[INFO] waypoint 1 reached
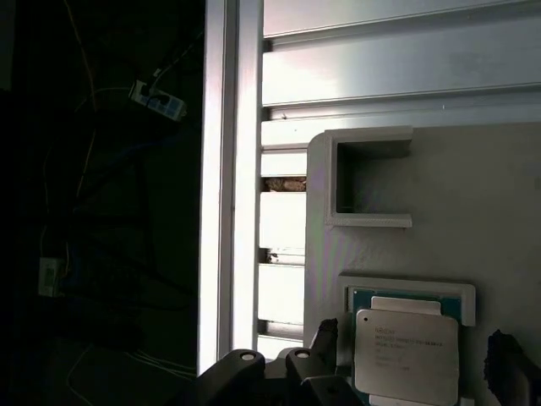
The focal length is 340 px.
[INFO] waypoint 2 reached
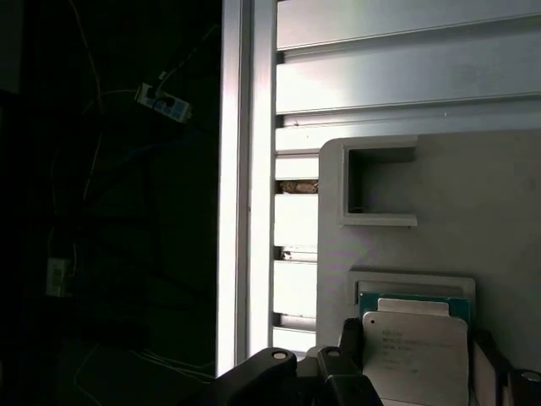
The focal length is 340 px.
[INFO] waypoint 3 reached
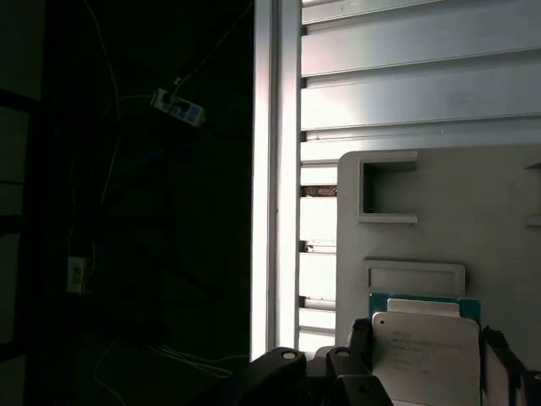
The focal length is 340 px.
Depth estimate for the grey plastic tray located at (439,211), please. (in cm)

19.3

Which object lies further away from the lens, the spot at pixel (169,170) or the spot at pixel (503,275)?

spot at pixel (169,170)

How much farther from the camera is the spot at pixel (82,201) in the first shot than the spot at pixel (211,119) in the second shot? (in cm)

25.2

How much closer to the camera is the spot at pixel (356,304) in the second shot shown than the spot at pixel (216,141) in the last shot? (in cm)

98.9

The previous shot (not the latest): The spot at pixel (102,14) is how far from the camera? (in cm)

135.8

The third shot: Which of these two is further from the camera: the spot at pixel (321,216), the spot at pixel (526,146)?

spot at pixel (321,216)

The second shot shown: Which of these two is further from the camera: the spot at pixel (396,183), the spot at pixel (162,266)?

spot at pixel (162,266)

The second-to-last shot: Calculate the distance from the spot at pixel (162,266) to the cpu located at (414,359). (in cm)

112.3

